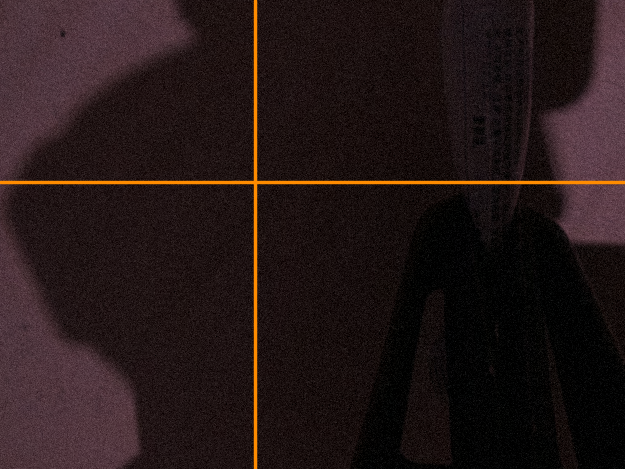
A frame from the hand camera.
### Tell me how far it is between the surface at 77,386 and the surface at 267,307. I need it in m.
About 0.040 meters

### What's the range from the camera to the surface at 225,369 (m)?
About 0.149 meters

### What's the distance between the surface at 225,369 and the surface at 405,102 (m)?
About 0.059 meters

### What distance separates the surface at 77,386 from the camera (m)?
About 0.154 meters

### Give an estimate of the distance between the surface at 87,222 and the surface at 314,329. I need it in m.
About 0.043 meters

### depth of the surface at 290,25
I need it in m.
About 0.130 meters

